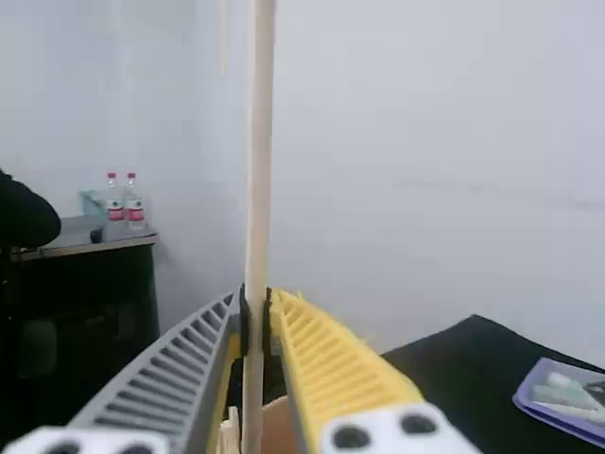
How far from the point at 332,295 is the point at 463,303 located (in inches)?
12.92

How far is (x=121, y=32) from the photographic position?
1.659 meters

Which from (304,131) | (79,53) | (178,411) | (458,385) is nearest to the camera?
(178,411)

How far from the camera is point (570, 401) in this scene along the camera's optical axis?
0.532 meters

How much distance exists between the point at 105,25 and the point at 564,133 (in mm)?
1626

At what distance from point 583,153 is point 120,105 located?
160.8 cm

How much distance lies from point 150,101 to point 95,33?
1.211 feet

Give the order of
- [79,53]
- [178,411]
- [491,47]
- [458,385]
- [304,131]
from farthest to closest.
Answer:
1. [79,53]
2. [304,131]
3. [491,47]
4. [458,385]
5. [178,411]

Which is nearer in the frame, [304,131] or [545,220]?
[545,220]

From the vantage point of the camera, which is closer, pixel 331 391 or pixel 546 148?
pixel 331 391

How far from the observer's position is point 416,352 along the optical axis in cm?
69.6

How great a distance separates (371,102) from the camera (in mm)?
891

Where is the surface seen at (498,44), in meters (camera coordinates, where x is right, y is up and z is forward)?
(0.340, 0.288, 0.707)

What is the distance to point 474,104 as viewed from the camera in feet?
2.446

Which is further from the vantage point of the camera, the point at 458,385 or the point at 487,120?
the point at 487,120

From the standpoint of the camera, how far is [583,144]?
0.639m

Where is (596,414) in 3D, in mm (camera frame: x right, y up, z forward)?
(360, -228, 502)

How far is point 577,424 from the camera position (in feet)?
1.602

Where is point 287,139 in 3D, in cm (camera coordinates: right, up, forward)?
(-0.9, 20.6, 108.2)

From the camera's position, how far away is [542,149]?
26.75 inches

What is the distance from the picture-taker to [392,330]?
0.926m

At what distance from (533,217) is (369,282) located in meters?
0.368

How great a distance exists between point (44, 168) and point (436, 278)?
58.76 inches
